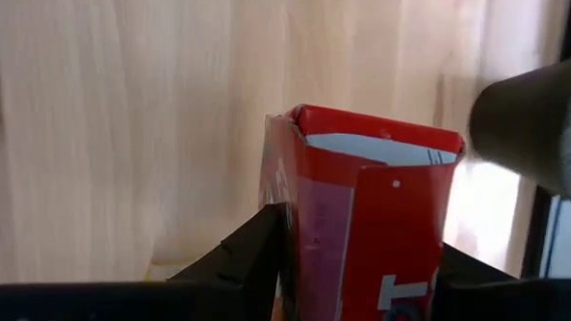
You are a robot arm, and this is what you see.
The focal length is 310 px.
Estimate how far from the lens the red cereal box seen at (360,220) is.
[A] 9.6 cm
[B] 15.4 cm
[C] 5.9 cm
C
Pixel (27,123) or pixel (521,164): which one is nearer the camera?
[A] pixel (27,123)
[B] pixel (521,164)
A
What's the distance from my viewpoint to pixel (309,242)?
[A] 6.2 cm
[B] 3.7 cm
A
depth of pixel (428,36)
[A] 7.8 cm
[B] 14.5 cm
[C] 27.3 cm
C
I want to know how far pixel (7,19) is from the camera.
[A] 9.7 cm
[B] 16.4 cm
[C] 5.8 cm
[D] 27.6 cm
B
